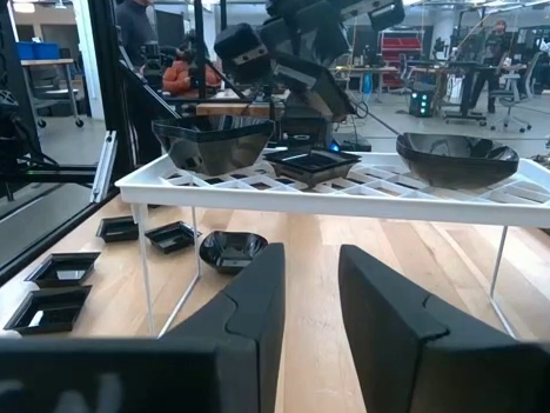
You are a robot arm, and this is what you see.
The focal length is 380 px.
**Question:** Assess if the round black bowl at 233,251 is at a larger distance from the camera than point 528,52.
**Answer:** No.

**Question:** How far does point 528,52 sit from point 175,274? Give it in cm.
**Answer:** 453 cm.

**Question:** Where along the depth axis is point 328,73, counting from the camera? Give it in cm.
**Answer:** 34 cm.

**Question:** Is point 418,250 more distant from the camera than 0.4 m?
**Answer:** Yes.

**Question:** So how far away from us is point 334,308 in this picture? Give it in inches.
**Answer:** 15 in.

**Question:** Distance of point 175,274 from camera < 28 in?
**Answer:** Yes.

